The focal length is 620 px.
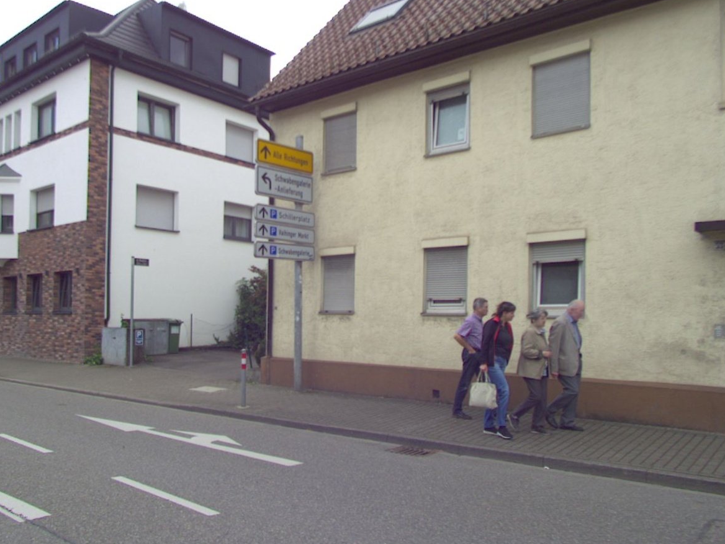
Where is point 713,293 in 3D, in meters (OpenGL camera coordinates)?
(4.46, -0.29, -8.80)

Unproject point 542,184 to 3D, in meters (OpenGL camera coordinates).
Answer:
(2.70, 1.29, -10.13)

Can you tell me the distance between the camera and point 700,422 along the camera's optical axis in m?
8.57

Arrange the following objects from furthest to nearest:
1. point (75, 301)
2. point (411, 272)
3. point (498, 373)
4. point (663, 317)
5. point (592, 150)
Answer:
point (75, 301) → point (411, 272) → point (592, 150) → point (663, 317) → point (498, 373)

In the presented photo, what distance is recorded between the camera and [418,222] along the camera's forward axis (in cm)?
1127

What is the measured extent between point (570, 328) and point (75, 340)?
46.8ft

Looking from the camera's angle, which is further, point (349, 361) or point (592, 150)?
point (349, 361)

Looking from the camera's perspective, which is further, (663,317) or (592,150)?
(592,150)

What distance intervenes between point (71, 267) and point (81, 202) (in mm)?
1933

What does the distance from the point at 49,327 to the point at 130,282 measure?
9.73 ft

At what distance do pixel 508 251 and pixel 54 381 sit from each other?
10245mm

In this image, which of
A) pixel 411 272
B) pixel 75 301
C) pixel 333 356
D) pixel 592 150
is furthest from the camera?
pixel 75 301

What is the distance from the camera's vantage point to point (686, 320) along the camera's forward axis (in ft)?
29.4

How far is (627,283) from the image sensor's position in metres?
9.35

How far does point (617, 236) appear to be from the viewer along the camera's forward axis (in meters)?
9.49

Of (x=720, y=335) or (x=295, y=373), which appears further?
(x=295, y=373)

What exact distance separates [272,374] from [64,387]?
4.70m

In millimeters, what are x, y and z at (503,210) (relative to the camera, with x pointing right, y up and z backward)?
(2203, 939, -10432)

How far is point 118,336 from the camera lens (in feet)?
54.1

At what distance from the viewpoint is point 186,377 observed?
1364cm

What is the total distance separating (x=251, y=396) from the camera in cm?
1081

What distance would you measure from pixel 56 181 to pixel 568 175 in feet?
50.6

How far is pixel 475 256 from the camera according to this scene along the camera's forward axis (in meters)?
10.6
